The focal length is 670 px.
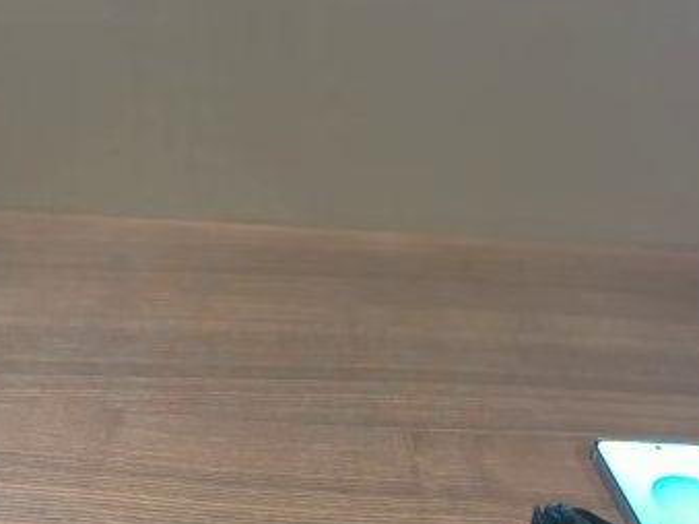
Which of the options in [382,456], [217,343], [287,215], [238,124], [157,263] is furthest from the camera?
[287,215]

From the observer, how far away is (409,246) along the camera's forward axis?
2.030 feet

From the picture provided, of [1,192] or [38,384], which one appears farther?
[1,192]

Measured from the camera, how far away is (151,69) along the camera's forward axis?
561 millimetres

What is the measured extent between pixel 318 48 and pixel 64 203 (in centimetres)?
27.3

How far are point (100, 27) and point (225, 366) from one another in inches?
12.46

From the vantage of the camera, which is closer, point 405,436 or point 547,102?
point 405,436

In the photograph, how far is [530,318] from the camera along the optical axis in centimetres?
52.5

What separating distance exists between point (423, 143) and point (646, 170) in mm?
199

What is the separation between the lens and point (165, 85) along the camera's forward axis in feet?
1.864

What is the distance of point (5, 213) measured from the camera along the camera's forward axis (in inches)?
23.47

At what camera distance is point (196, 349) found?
43.5 centimetres

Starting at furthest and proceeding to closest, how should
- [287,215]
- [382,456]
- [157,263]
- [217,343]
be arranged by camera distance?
1. [287,215]
2. [157,263]
3. [217,343]
4. [382,456]

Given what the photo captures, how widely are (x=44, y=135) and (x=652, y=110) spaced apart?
0.529 m

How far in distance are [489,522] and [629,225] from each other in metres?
0.414

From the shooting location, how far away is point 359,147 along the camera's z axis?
0.609 metres

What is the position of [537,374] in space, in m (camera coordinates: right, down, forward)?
(0.120, 0.074, 0.459)

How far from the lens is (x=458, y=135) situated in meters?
0.613

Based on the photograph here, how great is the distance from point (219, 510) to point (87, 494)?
6.7 centimetres

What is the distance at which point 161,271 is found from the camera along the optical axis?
0.528m

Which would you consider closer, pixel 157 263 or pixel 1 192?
pixel 157 263

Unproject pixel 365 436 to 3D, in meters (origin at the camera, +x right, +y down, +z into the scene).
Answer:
(0.008, 0.099, 0.380)

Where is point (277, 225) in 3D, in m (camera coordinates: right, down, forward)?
(-0.070, -0.034, 0.633)
